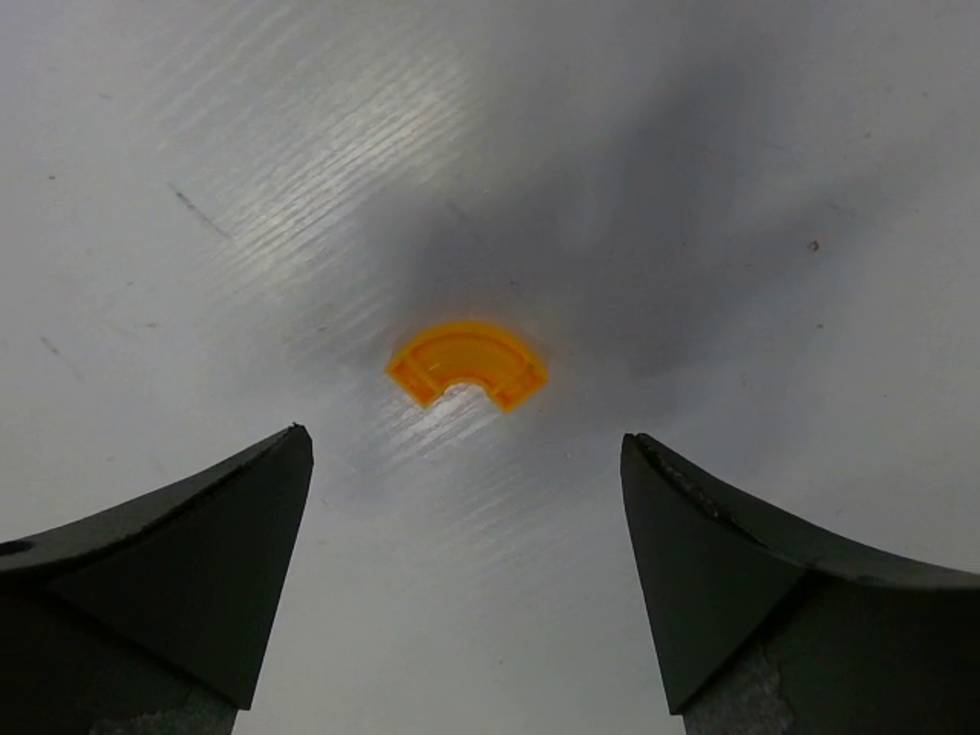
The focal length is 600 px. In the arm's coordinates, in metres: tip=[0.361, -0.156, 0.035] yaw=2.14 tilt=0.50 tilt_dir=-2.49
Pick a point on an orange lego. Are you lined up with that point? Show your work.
Orange lego: pixel (466, 363)
Going straight down, the gripper lands at: (472, 398)
Gap right in the picture ≈ -0.002 m
Gap up in the picture ≈ 0.012 m
Picture right, in the arm's axes = (cos(yaw), sin(yaw)) = (cos(2.14), sin(2.14)) = (-0.539, 0.842)
Picture up, in the arm's axes = (-sin(yaw), cos(yaw)) = (-0.842, -0.539)
Move = gap right × picture right + gap up × picture up = -0.002 × (-0.539, 0.842) + 0.012 × (-0.842, -0.539) = (-0.009, -0.008) m
Target = tip + move = (0.361, -0.156) + (-0.009, -0.008) = (0.352, -0.164) m
Distance to move = √((-0.009)² + (-0.008)²) = 0.012 m
Lined up (within 0.02 m)? 0.012 < 0.02, so yes
